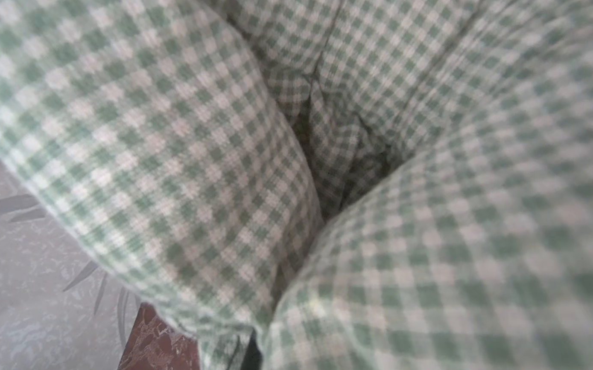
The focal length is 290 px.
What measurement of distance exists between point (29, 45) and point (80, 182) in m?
0.029

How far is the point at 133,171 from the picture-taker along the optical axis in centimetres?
6.5

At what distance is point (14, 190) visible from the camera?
44.0 centimetres

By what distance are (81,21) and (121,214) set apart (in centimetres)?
4.2

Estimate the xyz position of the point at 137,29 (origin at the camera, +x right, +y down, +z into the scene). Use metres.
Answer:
(-0.038, -0.035, 0.065)

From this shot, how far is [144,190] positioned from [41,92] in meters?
0.029

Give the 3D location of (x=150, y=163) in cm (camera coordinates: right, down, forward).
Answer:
(-3.5, -0.5, 6.6)

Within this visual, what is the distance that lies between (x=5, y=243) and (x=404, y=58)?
0.616m

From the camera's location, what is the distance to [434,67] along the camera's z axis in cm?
10.8

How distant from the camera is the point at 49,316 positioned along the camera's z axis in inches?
19.06

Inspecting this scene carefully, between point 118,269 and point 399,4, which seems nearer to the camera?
point 118,269

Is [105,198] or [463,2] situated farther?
[463,2]

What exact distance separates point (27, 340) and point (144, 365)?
7.83 inches

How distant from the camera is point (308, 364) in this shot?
0.219 ft

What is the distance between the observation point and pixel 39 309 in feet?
1.553

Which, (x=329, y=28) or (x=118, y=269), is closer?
(x=118, y=269)

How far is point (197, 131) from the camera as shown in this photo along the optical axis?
0.072 metres

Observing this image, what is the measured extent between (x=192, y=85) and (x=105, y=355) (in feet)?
2.232

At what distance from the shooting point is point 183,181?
6.9cm

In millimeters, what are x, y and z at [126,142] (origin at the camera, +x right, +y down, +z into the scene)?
(-40, -9, 64)

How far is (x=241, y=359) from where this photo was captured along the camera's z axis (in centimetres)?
7.6
